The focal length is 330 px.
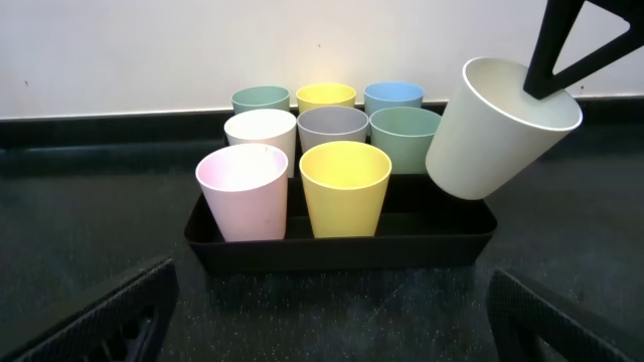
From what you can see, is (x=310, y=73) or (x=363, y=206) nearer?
(x=363, y=206)

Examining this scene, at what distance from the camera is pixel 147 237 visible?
0.336 metres

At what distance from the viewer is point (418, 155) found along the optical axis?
1.161 ft

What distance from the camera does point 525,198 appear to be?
1.174ft

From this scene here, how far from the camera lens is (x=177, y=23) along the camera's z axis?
450mm

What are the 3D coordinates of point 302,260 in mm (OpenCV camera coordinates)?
(-11, 67, 277)

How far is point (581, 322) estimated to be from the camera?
0.067m

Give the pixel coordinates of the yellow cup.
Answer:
(345, 186)

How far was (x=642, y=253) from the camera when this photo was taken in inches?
11.23

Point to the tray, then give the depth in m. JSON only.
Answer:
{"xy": [342, 246], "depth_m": 0.265}

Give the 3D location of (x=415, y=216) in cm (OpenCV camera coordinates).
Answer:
(10.5, 3.6, 34.1)

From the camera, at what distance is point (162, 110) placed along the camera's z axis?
51.4 cm

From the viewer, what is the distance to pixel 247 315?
0.836 ft

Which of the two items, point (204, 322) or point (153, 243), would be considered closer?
point (204, 322)

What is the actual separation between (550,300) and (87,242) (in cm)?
38.8

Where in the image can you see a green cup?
(404, 136)

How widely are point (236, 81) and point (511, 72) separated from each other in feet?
1.233

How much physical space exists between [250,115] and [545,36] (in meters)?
0.298

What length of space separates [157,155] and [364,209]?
0.367 metres

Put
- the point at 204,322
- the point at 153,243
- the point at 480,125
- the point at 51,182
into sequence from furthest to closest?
the point at 51,182 > the point at 153,243 > the point at 204,322 > the point at 480,125
